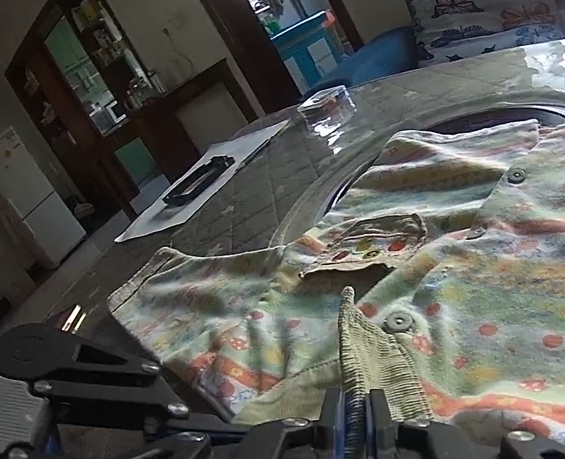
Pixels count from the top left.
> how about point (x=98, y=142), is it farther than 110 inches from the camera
Yes.
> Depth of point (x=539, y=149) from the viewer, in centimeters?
32.5 centimeters.
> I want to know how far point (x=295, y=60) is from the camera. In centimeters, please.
349.9 centimeters.
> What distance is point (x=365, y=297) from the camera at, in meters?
0.273 meters.
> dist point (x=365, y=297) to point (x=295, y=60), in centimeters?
349.0 centimeters.
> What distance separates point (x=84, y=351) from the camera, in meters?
0.216 meters.
